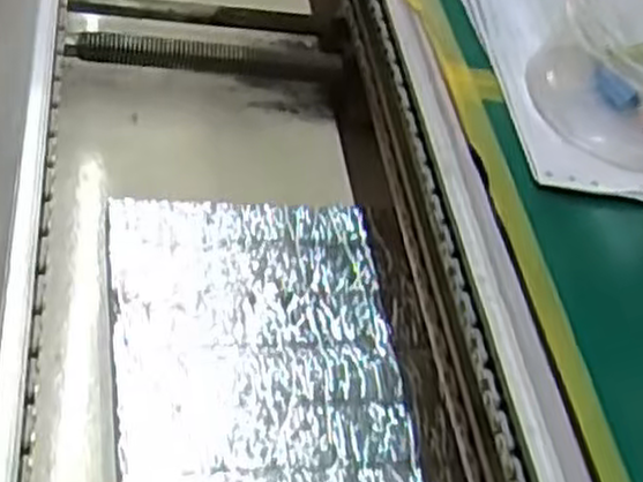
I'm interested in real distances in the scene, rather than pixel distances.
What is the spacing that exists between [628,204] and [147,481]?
0.261m

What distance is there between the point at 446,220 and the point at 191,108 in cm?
21.9

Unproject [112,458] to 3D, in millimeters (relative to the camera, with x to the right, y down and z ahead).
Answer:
(-98, 102, 410)

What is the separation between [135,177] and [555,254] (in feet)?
0.830

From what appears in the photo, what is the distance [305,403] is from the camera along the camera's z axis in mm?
448

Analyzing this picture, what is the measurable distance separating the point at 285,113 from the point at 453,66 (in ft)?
0.523

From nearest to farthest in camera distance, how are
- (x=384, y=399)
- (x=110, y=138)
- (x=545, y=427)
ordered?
(x=545, y=427) → (x=384, y=399) → (x=110, y=138)

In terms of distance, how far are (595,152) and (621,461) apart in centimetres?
16.7

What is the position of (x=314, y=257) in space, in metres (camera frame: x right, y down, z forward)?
(-0.005, 0.009, 0.506)

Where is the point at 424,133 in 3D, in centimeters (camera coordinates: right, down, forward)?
(5.1, -5.5, 44.8)

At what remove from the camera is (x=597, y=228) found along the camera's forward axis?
430 mm

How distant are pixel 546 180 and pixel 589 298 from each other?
0.058m

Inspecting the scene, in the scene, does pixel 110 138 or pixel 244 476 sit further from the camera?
pixel 110 138

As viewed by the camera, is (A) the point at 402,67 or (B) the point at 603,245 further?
(A) the point at 402,67

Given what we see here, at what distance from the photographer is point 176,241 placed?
19.10 inches

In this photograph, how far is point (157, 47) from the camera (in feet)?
1.759

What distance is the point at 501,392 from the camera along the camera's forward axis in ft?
1.223

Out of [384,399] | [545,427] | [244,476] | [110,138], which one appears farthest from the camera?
[110,138]

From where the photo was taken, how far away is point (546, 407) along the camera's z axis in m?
0.367

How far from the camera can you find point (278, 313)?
474 mm

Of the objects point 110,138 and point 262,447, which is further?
point 110,138

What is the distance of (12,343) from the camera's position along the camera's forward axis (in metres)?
0.306

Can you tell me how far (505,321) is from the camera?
1.279 feet
